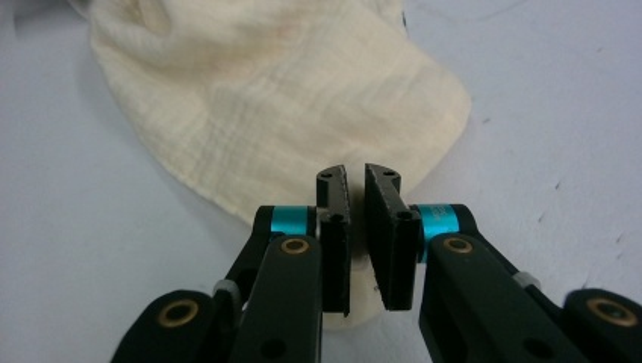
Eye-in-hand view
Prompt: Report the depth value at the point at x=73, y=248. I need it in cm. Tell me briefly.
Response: About 13.5 cm from the camera.

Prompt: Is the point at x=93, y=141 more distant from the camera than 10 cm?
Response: yes

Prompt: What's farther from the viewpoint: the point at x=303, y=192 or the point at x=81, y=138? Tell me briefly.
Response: That would be the point at x=81, y=138.

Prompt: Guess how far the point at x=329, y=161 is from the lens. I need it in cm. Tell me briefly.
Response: Around 13.7 cm.

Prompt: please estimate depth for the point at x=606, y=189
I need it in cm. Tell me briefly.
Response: 13.7 cm, roughly.

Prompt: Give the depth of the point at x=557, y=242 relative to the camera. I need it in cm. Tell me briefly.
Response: The point at x=557, y=242 sits about 12.6 cm away.

